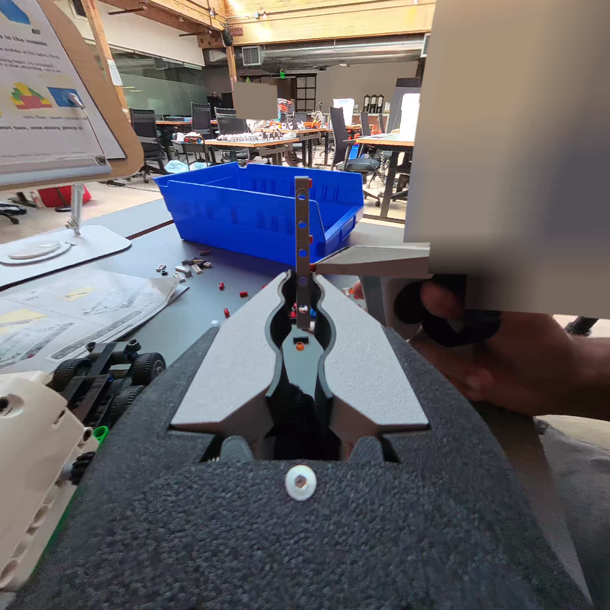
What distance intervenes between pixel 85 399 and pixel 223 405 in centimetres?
16.1

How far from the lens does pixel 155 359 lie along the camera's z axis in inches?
8.15

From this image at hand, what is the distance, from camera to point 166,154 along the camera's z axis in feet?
14.989

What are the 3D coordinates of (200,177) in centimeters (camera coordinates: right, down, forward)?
(-19.3, -23.6, 47.2)

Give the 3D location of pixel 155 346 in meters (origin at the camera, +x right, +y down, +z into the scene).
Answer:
(-0.147, 0.041, 0.251)

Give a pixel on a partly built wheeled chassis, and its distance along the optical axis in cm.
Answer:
[109, 373], 20.0 cm

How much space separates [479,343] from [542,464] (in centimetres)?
8.5

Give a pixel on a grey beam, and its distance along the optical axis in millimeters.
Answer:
(302, 251), 144 millimeters

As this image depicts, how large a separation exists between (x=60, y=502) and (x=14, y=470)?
30mm

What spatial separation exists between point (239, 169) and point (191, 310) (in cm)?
39.2

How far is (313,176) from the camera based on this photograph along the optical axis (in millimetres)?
493

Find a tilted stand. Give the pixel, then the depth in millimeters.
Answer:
(49, 99), 326 millimeters

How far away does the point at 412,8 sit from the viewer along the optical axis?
497.0 cm

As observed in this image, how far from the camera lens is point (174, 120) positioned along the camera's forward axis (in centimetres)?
491.4

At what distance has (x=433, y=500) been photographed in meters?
0.047

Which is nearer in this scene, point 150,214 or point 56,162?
point 56,162

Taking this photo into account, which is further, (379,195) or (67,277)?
(379,195)

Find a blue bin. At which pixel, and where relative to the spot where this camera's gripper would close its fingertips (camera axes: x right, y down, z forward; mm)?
(257,211), offset (-66, -115, 202)

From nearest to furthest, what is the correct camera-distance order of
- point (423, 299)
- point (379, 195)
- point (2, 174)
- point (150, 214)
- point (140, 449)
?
1. point (140, 449)
2. point (423, 299)
3. point (2, 174)
4. point (150, 214)
5. point (379, 195)

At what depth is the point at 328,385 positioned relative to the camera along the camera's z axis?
0.074 metres

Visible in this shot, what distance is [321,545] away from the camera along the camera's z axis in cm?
4.2
